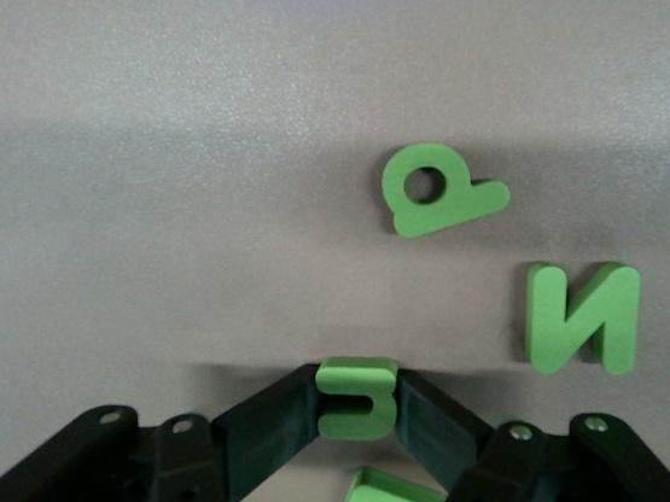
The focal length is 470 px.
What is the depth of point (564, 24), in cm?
12.7
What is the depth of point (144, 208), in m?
0.139
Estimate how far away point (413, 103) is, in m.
0.132
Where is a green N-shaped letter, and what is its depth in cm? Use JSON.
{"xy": [601, 314], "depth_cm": 13.1}
